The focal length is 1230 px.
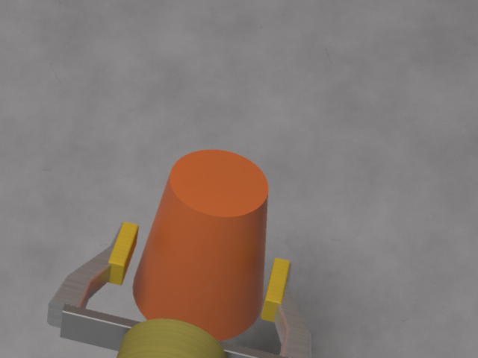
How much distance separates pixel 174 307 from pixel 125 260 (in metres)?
0.046

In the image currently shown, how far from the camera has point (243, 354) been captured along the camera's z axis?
0.640 m

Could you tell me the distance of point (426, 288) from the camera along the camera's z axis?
96.0cm

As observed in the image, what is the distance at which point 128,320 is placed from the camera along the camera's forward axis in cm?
64.6

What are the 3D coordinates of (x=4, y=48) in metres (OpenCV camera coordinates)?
(-0.205, -0.114, 1.071)

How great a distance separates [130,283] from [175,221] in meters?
0.304

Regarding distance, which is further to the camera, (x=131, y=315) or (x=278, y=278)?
(x=131, y=315)

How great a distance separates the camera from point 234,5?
1.081m

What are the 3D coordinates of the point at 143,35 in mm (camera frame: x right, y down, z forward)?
(-83, -126, 1071)

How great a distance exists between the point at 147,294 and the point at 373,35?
43.0 cm

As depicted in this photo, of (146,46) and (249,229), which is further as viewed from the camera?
(146,46)

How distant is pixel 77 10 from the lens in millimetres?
1085

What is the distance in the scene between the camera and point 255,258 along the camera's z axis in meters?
0.697

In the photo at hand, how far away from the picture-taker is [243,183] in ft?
2.255

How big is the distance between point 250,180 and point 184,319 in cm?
9.0

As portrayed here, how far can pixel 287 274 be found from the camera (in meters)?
0.693

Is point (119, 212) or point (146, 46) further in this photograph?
point (146, 46)
